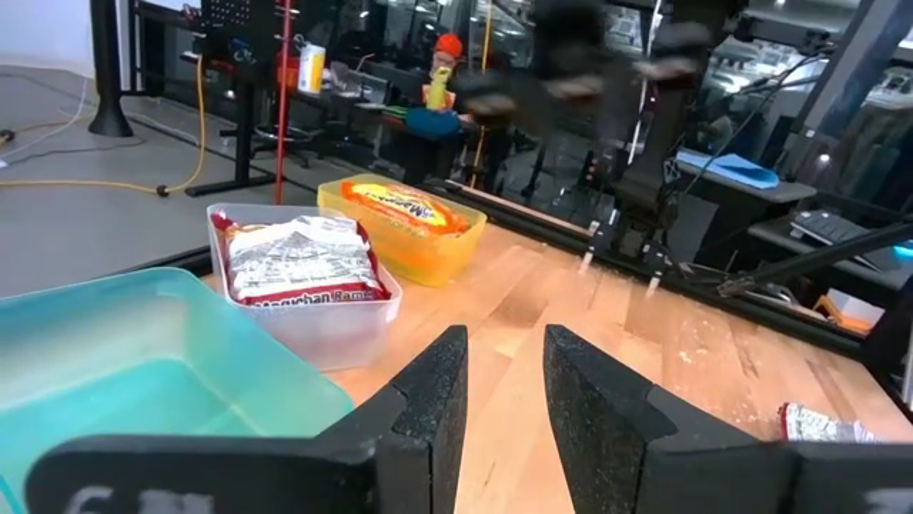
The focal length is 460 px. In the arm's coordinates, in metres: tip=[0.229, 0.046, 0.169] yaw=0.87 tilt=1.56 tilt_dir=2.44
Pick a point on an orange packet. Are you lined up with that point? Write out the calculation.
Orange packet: at (407, 209)
Spot straight below the gripper: below the image
Error right in the image ≈ -0.051 m
Error up in the image ≈ 0.417 m
Image right, in the arm's axes = (cos(yaw), sin(yaw)) = (cos(0.87), sin(0.87)) = (0.645, 0.764)
Image up, in the arm's axes = (-sin(yaw), cos(yaw)) = (-0.764, 0.645)
Move = error right * image right + error up * image up = -0.051 * (0.645, 0.764) + 0.417 * (-0.764, 0.645) = (-0.351, 0.230) m
Goal = tip + move = (0.229, 0.046) + (-0.351, 0.230) = (-0.122, 0.276) m
Distance to move = sqrt((-0.351)^2 + 0.230^2) = 0.420 m
Lined up (within 0.02 m)? 0.420 >= 0.02, so no
